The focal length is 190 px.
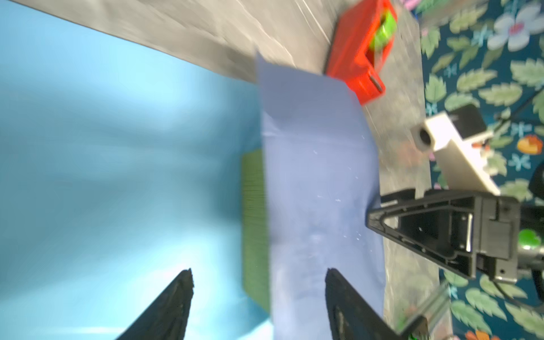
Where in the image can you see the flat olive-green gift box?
(254, 212)

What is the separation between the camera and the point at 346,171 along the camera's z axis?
0.559ft

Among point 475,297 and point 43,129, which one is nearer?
point 43,129

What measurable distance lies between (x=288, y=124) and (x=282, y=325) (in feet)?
0.405

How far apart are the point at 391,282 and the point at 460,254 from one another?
0.267 meters

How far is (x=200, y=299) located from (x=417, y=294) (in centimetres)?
51.2

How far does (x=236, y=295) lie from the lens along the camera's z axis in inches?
7.17

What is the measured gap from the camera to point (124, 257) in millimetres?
137

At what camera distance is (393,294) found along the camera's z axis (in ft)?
1.193

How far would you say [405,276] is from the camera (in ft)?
1.313

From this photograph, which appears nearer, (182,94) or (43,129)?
(43,129)

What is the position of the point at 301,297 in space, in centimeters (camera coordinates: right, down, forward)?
(2.8, 8.0, 12.9)

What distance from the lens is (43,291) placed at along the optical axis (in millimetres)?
113

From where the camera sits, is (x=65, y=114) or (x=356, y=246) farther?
(x=356, y=246)

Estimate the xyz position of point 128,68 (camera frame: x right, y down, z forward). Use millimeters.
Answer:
(-102, -74, 147)

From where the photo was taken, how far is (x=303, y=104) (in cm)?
15.4

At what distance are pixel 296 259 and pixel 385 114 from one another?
39.8cm

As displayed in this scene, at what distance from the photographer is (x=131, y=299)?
0.450ft
